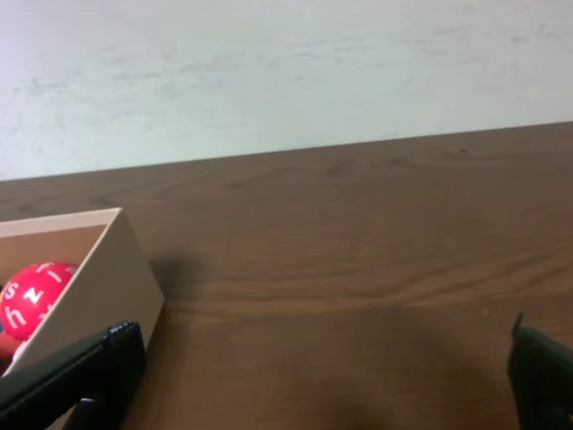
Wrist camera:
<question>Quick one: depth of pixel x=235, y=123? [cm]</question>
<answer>60.0 cm.</answer>
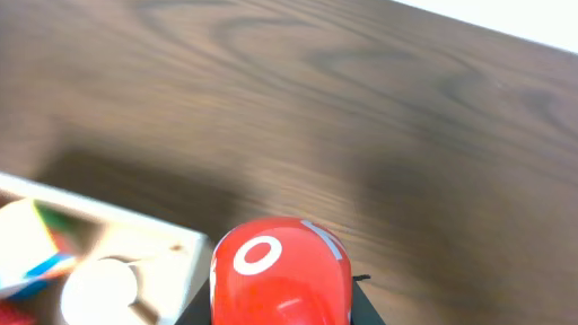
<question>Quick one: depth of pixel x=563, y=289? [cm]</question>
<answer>31.2 cm.</answer>
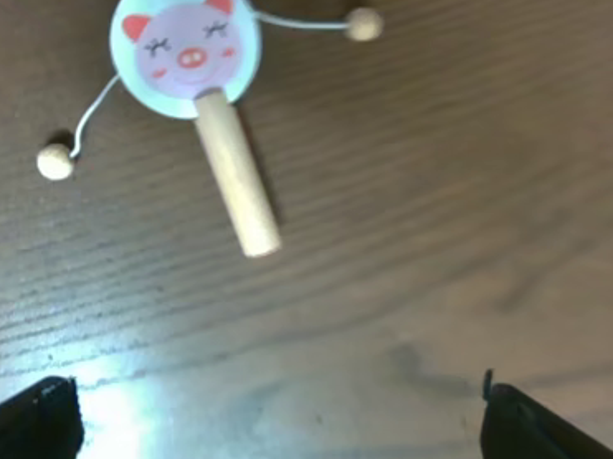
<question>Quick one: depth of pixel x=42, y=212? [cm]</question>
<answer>18.2 cm.</answer>
